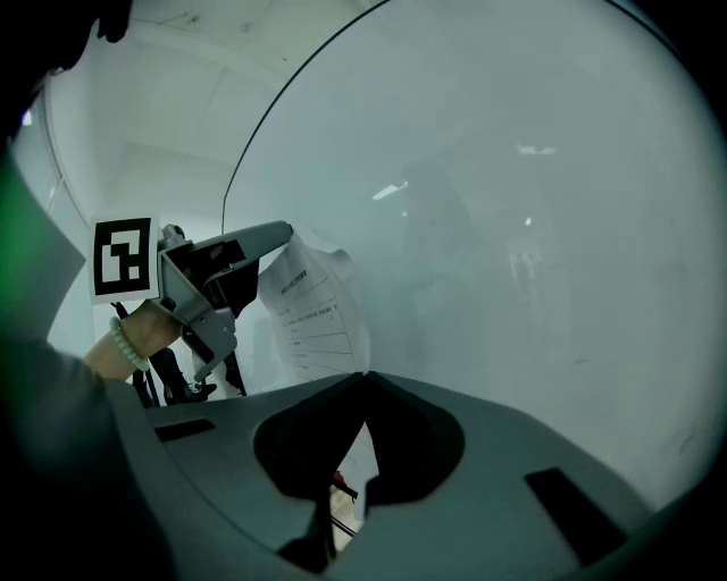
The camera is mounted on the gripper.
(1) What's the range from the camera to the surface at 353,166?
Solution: Its depth is about 13.8cm.
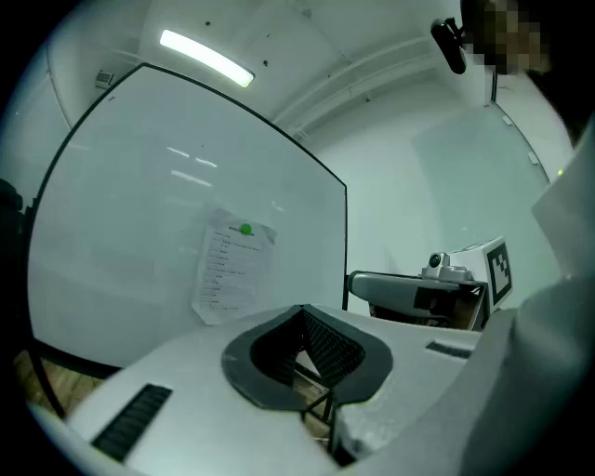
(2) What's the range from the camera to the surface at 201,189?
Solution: Its depth is about 31.8cm.
